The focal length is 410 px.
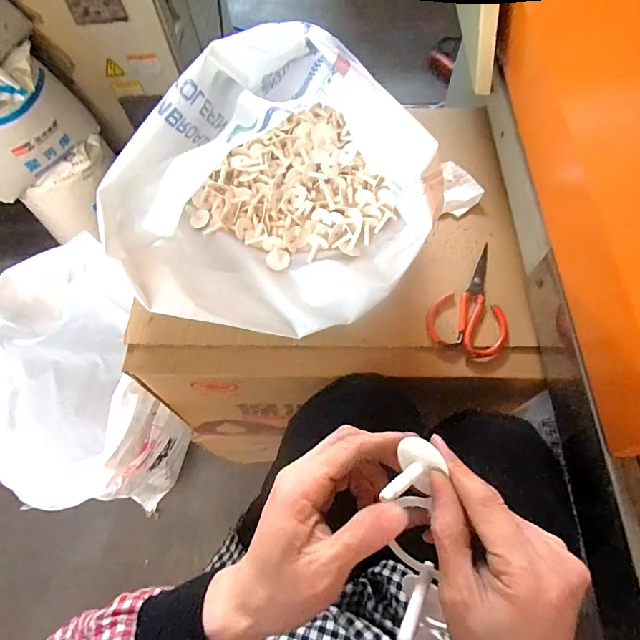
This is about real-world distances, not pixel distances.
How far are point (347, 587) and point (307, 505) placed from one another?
0.26m

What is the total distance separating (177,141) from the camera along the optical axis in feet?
1.32

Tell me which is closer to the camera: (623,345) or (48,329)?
(623,345)

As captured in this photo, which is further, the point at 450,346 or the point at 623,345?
the point at 450,346

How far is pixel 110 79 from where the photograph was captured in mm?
927

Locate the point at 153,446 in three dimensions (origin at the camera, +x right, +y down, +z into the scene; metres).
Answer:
(-0.296, 0.225, 0.725)

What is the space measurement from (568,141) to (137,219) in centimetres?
51.1

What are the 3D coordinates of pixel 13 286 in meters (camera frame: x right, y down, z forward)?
(-0.469, -0.051, 0.624)

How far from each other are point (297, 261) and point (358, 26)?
129.7 centimetres

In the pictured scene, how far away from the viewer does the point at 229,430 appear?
2.561 feet

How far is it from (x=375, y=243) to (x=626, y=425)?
1.194 feet

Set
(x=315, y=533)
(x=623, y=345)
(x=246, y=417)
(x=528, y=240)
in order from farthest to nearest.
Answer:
(x=246, y=417)
(x=528, y=240)
(x=623, y=345)
(x=315, y=533)

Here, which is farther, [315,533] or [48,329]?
[48,329]

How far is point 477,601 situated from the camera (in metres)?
0.20

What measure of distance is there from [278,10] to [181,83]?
4.498ft

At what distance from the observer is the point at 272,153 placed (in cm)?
60.3

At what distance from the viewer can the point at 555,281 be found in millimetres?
505

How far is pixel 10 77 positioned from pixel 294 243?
0.62 m

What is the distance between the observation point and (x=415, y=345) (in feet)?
1.78

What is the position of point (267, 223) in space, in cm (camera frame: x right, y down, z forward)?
(-7.5, -13.8, 58.1)

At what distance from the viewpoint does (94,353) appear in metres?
0.90

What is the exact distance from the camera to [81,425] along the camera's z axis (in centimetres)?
84.2

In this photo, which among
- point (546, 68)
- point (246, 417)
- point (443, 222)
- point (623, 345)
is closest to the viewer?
point (623, 345)
